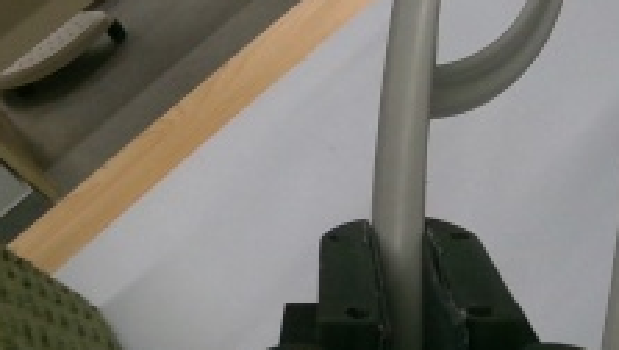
How far from the camera would you say the surface at (548, 290) is?
1: 11 inches
2: 2 inches
3: 5 inches
1
Please compute the straight-line distance between the surface at (548, 290) and the surface at (603, 131).
1: 11 inches
2: 4 inches
3: 17 inches
4: 7 inches
2
the surface at (603, 131) further from lens than the surface at (9, 56)
1: Yes
2: No
2
Which has the larger depth value, the surface at (15, 218) or the surface at (556, 51)?
1: the surface at (556, 51)
2: the surface at (15, 218)
2
is the surface at (98, 165) closer than 90 inches to the camera
1: No
2: Yes
2
At what distance from the camera does the surface at (603, 95) appear?
1: 60 inches
2: 29 inches
3: 14 inches
4: 123 inches
3
